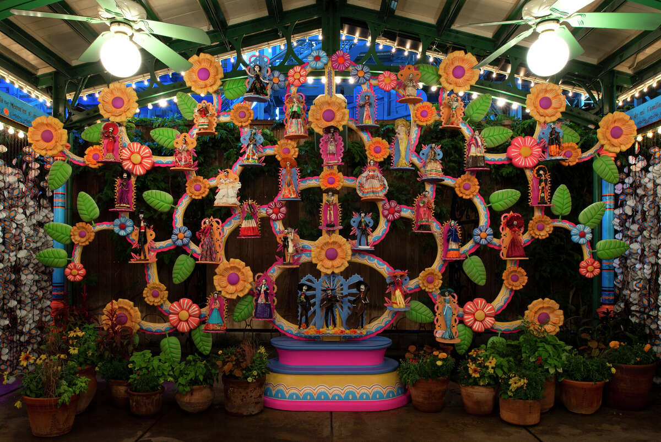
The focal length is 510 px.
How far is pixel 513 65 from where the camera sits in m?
6.36

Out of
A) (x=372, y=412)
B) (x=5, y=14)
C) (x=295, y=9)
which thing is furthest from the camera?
(x=295, y=9)

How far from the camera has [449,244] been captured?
571 centimetres

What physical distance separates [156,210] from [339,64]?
9.87 ft

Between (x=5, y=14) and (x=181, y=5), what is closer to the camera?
(x=5, y=14)

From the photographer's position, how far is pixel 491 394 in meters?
4.96

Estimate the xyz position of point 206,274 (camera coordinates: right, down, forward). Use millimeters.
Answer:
(-1643, 714, 6695)

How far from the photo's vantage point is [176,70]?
5059 millimetres

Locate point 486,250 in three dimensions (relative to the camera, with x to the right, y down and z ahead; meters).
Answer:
(2.10, 0.40, 6.82)

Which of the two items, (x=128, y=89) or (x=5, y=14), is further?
(x=128, y=89)

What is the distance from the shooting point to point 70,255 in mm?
6461

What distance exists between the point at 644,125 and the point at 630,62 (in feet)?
2.85

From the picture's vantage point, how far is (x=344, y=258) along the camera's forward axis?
18.2ft

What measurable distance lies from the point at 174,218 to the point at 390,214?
2.50m

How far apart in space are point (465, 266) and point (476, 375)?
1.32m

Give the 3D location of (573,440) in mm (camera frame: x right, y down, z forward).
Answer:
(2114, 1915, 4410)

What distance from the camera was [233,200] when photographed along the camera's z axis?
228 inches

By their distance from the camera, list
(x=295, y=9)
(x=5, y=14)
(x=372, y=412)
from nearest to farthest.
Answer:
(x=5, y=14), (x=372, y=412), (x=295, y=9)

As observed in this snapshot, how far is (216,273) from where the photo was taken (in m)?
6.00

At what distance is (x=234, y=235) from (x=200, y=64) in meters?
2.27

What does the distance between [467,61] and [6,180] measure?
5.32m

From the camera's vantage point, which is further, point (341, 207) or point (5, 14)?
point (341, 207)

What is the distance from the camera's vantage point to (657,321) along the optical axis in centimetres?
555
